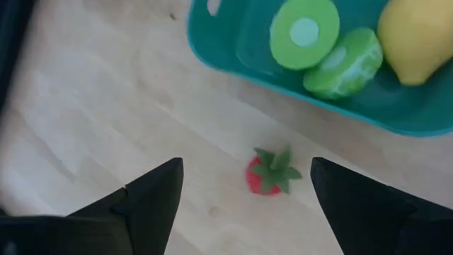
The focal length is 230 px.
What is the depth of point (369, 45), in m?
0.127
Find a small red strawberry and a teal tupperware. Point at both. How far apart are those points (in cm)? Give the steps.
Small red strawberry: at (270, 173), depth ≈ 15.7 cm
Teal tupperware: at (408, 110), depth ≈ 14.7 cm
Difference in the image plane ≈ 9.7 cm
Depth difference = 15.7 - 14.7 = 1.0 cm
Total distance = √(difference in the image plane² + depth difference²) = √(9.7² + 1.0²) = 9.8 cm
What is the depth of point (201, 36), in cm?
14.8
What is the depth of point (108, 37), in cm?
23.9
